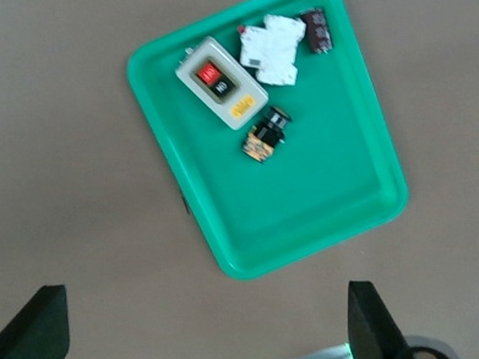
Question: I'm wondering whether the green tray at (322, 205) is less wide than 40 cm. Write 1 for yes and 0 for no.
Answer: 1

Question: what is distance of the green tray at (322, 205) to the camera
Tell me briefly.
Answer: Measured from the camera, the green tray at (322, 205) is 0.633 m away.

